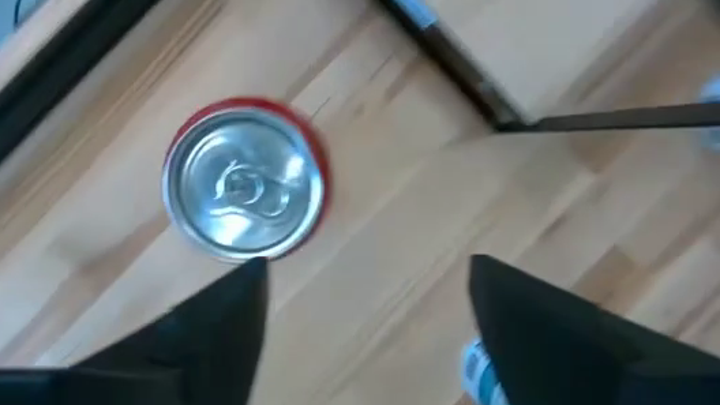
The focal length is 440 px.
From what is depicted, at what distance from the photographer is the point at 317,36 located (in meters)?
0.268

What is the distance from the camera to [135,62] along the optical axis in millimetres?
254

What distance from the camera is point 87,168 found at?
25.6cm

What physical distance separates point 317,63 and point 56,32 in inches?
5.78

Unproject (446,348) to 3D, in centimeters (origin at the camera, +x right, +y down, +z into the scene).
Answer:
(5.8, 9.9, 30.3)

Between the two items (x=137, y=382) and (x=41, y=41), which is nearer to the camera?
(x=137, y=382)

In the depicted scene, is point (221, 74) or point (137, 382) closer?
point (137, 382)

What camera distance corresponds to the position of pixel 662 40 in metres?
0.302

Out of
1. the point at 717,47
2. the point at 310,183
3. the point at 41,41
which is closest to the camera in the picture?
the point at 310,183

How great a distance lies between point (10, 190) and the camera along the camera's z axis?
250 millimetres

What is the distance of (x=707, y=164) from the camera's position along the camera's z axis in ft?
1.039

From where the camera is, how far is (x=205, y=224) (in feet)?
0.495

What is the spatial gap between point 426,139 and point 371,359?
149mm

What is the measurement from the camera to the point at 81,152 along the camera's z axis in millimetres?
254

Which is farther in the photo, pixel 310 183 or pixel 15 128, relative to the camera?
pixel 15 128

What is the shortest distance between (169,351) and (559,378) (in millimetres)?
61

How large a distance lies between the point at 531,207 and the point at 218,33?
228 millimetres

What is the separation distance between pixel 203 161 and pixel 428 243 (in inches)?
7.07

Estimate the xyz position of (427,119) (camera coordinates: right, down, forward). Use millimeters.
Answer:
(42, -53, 284)

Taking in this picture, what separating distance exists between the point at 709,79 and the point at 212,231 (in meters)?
0.342

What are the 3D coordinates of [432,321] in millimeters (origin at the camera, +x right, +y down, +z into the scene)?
(48, 79, 299)

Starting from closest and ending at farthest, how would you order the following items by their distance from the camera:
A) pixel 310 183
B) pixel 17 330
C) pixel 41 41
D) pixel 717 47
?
pixel 310 183 → pixel 41 41 → pixel 17 330 → pixel 717 47

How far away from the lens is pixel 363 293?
0.951 feet
